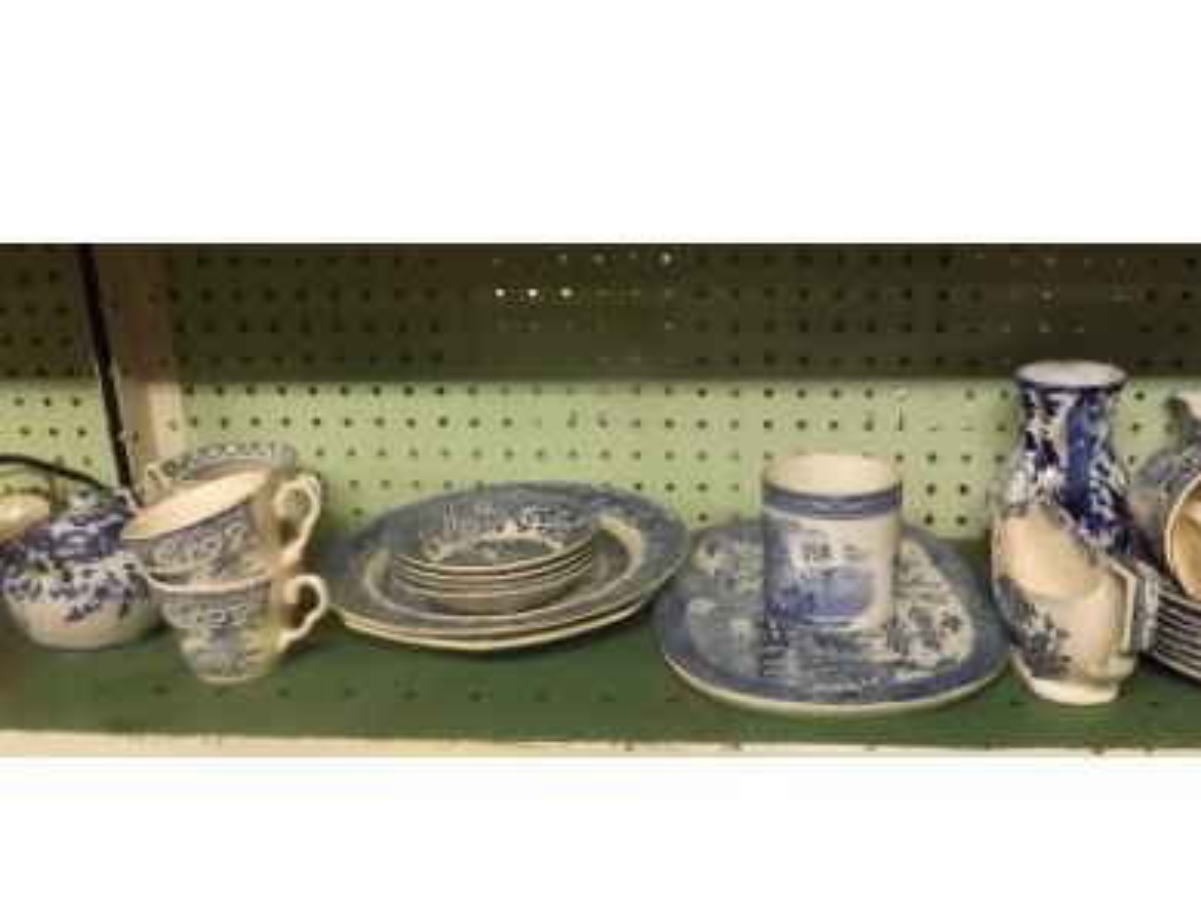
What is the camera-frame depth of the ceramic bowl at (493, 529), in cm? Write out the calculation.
Edges: (386, 545), (597, 519)
Actual size across the line of sight ≈ 19.0 cm
Size in the image = √((597 - 386)² + (545 - 519)²) = 213 px
Focal length ≈ 1210 px
Distance = focal length · actual size / size in the image = 1210 · 19.0 / 213 = 107.9 cm
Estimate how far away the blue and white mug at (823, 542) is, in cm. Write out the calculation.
Edges: (831, 452), (831, 633)
Actual size across the line of sight ≈ 14.3 cm
Size in the image = 633 - 452 = 181 px
Distance = focal length · actual size / size in the image = 1210 · 14.3 / 181 = 95.6 cm
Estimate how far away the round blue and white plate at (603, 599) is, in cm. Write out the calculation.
Edges: (331, 609), (690, 533)
Actual size across the line of sight ≈ 31.5 cm
Size in the image = √((690 - 331)² + (609 - 533)²) = 367 px
Distance = focal length · actual size / size in the image = 1210 · 31.5 / 367 = 103.9 cm
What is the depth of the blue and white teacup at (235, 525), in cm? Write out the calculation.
Edges: (127, 548), (323, 493)
Actual size across the line of sight ≈ 15.8 cm
Size in the image = √((323 - 127)² + (548 - 493)²) = 204 px
Distance = focal length · actual size / size in the image = 1210 · 15.8 / 204 = 93.7 cm
